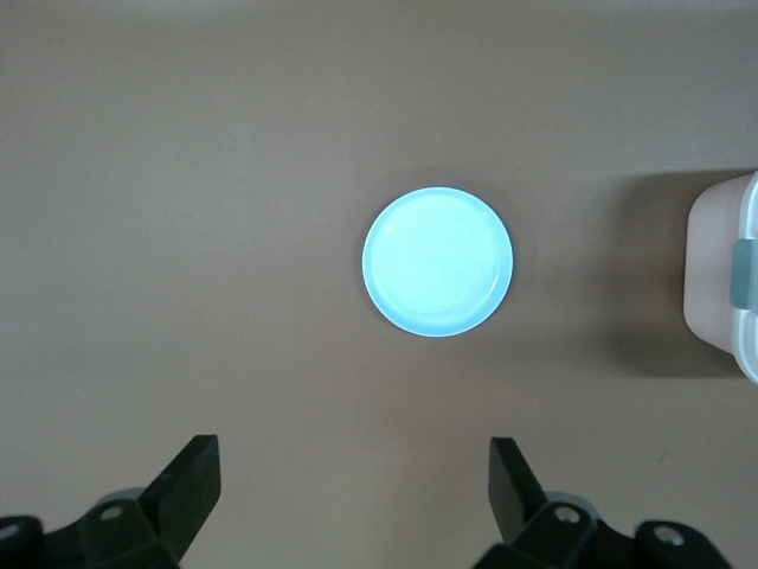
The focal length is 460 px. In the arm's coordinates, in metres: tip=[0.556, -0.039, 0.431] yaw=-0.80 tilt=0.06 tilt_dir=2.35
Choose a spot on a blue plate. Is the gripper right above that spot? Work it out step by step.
Blue plate: pixel (439, 263)
Going straight down, the gripper lands at: (396, 308)
Offset right in the image ≈ 0.056 m
Offset up in the image ≈ 0.057 m
Image right, in the arm's axes = (cos(yaw), sin(yaw)) = (cos(-0.80), sin(-0.80)) = (0.697, -0.717)
Image up, in the arm's axes = (-sin(yaw), cos(yaw)) = (0.717, 0.697)
Move = offset right * image right + offset up * image up = 0.056 * (0.697, -0.717) + 0.057 * (0.717, 0.697) = (0.080, 0.000) m
Target = tip + move = (0.556, -0.039) + (0.080, 0.000) = (0.636, -0.039) m
Length of the move = sqrt(0.080^2 + 0.000^2) = 0.080 m
Lined up (within 0.02 m)? 0.080 >= 0.02, so no
